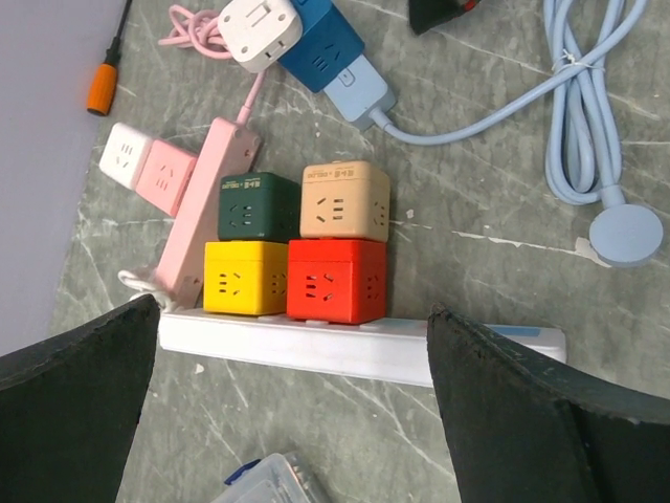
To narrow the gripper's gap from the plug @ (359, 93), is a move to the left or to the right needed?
right
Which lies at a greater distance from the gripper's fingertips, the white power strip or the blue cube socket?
blue cube socket
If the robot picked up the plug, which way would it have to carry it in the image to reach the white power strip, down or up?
down
